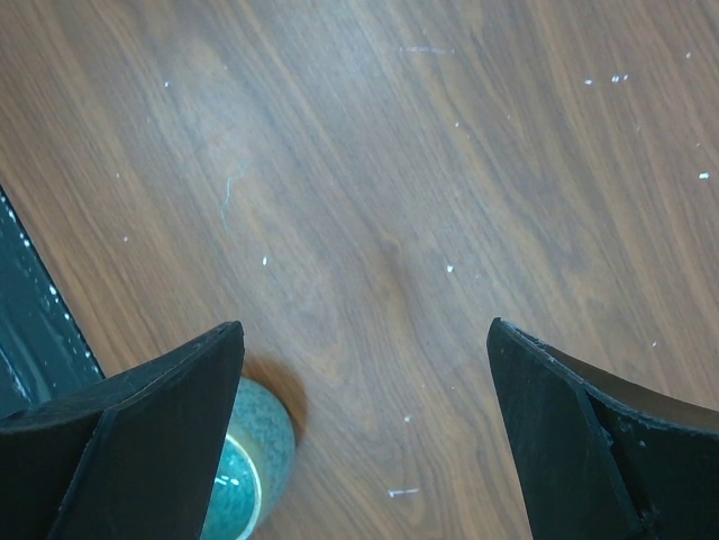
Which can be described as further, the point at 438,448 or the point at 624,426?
the point at 438,448

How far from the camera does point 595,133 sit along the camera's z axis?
1.040 ft

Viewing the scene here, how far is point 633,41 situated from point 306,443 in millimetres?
384

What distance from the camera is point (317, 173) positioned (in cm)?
33.0

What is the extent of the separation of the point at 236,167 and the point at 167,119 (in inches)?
2.49

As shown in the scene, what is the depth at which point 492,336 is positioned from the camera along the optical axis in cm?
14.5

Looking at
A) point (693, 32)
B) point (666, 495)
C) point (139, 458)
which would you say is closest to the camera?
point (666, 495)

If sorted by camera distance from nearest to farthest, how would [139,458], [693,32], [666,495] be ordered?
[666,495] → [139,458] → [693,32]

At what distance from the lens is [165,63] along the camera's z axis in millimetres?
327

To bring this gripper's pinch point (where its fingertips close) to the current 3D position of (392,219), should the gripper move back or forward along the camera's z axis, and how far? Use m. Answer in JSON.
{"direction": "forward", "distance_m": 0.181}

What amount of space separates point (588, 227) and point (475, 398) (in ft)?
0.502

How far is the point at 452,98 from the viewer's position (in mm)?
320

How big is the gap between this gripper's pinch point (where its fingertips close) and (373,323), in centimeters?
19.0

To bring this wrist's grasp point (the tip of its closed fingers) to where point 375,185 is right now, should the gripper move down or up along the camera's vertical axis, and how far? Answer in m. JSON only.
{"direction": "up", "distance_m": 0.086}

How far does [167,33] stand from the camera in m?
0.325

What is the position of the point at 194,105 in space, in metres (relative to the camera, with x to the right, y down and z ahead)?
(-0.130, -0.129, 0.329)

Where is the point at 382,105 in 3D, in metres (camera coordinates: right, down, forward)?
(0.010, -0.125, 0.322)

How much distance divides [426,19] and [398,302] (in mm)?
206

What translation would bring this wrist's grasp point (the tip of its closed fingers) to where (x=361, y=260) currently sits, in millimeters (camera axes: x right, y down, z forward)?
(-4, -30, 185)

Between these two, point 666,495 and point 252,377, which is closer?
point 666,495

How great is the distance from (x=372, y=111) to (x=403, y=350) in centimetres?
17.9

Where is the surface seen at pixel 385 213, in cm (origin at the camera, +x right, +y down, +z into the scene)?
(1.3, -4.7, 33.0)

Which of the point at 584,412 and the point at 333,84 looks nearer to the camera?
the point at 584,412

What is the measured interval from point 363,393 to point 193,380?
24.9 centimetres

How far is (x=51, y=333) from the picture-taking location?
0.349 m

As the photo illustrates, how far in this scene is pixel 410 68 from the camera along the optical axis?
319mm

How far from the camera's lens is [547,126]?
318 mm
